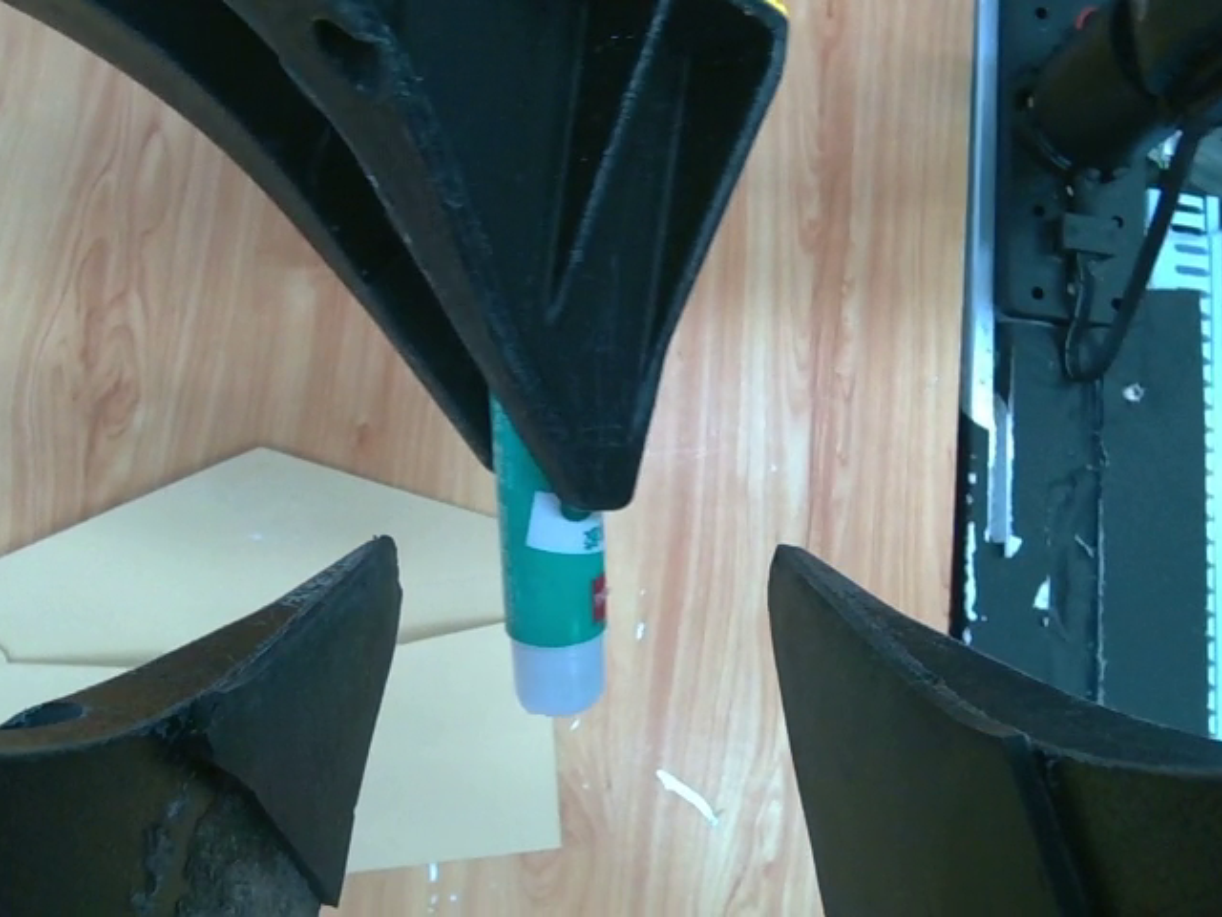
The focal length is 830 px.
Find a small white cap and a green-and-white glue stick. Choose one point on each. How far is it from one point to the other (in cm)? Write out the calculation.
Small white cap: at (556, 669), depth ~ 15.1 cm
Green-and-white glue stick: at (550, 533), depth ~ 14.2 cm
Difference across the image ~ 2.5 cm
Depth difference = 15.1 - 14.2 = 0.9 cm
Straight-line distance = sqrt(difference across the image**2 + depth difference**2) = sqrt(2.5**2 + 0.9**2) = 2.7 cm
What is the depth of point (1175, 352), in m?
0.39
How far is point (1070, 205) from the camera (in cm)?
38.5
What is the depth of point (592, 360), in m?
0.13
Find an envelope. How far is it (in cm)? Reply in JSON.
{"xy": [123, 587], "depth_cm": 32.1}
